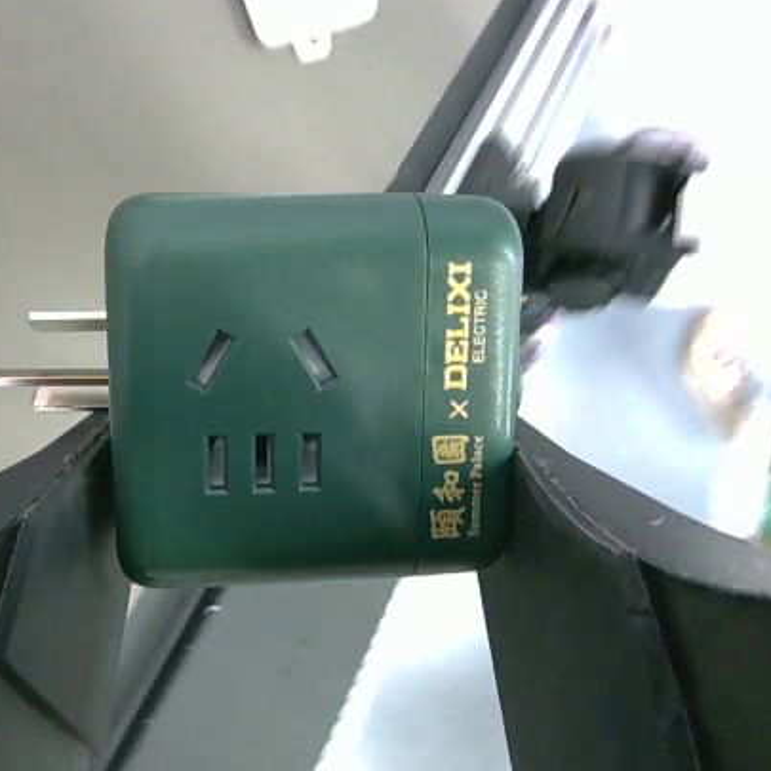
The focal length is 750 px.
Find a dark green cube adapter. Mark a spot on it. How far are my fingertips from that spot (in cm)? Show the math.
Where the fingertips would meet: at (305, 411), depth ≈ 14.9 cm
Dark green cube adapter: at (315, 351), depth ≈ 10.0 cm
Forward = object depth - fingertip depth = 10.0 - 14.9 = -4.9 cm
Right of the fingertips ≈ 0.1 cm
Down from the fingertips ≈ -1.4 cm
Distance = √(forward² + right² + down²) = √((-4.9)² + 0.1² + (-1.4)²) = 5.1 cm
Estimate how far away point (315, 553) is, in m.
0.10
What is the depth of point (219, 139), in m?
0.40
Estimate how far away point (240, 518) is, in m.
0.10
